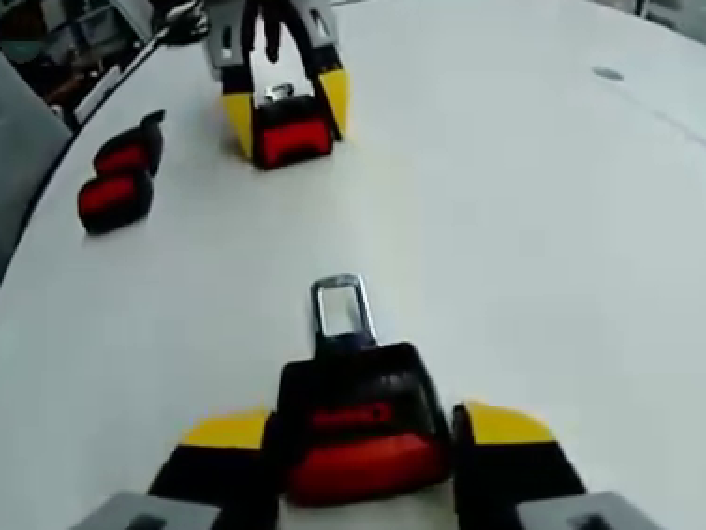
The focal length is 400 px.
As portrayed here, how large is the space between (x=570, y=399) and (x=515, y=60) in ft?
1.30

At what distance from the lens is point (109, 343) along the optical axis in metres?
0.16

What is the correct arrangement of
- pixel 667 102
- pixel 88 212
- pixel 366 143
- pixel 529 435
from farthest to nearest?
pixel 667 102 → pixel 366 143 → pixel 88 212 → pixel 529 435

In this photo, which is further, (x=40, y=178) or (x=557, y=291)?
(x=40, y=178)

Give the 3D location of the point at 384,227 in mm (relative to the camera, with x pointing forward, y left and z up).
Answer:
(201, -16, 19)

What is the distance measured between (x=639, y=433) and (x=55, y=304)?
29.4 centimetres

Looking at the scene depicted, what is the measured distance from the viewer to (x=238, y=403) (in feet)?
0.46

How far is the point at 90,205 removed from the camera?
8.37 inches

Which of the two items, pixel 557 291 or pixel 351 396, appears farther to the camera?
pixel 557 291

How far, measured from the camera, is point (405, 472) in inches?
3.87

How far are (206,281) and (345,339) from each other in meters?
0.08

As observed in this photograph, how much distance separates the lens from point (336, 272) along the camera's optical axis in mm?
182

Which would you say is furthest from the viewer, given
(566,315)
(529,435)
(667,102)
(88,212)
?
(667,102)

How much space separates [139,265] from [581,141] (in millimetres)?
309

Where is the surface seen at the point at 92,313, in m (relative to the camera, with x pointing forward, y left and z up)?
(0.177, 0.139, -0.029)

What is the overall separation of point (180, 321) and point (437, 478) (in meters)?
0.13

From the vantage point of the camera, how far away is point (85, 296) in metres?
0.19

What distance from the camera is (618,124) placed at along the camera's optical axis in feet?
0.86

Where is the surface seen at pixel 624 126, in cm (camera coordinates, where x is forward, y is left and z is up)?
(26.1, -23.2, 11.3)

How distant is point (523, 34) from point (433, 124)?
353mm

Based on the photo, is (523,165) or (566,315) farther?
(523,165)

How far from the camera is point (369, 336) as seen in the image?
147mm

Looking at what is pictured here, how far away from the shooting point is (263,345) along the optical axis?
0.515 ft
